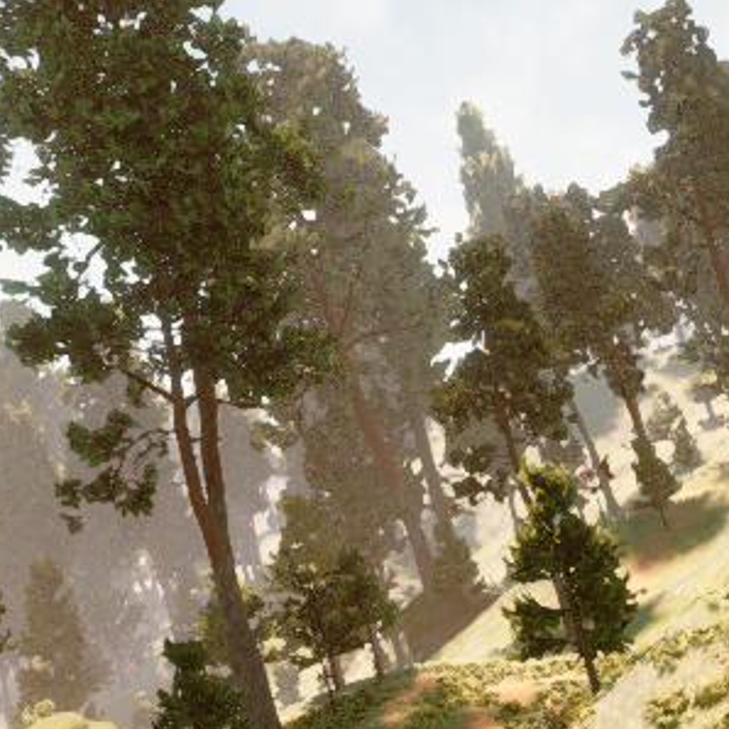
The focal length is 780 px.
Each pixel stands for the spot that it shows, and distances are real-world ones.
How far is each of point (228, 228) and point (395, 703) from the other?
67.8 ft

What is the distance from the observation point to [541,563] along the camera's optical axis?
2493 cm

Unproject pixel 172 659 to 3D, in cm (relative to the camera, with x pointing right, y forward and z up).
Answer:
(-564, 2592, -893)

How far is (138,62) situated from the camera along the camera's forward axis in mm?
35073

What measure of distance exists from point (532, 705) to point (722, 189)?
45.6 metres

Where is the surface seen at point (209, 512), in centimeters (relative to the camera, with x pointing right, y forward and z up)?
(-602, 3367, -587)

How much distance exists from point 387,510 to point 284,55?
46.3 meters

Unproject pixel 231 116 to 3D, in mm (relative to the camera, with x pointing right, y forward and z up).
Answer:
(-5481, 33981, 10704)

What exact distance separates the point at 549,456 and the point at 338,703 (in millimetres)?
47444

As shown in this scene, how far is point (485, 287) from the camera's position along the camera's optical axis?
47.4 metres

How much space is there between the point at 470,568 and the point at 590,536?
41086mm

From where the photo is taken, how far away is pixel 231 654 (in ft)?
117

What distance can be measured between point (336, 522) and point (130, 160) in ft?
156

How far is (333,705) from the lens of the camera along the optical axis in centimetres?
3404

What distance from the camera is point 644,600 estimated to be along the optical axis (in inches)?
1750

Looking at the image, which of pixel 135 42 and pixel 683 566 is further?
pixel 683 566

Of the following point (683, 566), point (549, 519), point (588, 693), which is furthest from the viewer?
point (683, 566)

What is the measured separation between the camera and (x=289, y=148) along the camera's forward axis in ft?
117

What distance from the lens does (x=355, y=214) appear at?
71236 millimetres

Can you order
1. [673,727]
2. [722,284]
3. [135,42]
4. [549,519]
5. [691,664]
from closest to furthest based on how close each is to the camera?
1. [673,727]
2. [691,664]
3. [549,519]
4. [135,42]
5. [722,284]

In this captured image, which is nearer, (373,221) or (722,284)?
(722,284)

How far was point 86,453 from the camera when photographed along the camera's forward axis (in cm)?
3435

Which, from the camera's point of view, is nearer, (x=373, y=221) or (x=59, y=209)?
(x=59, y=209)
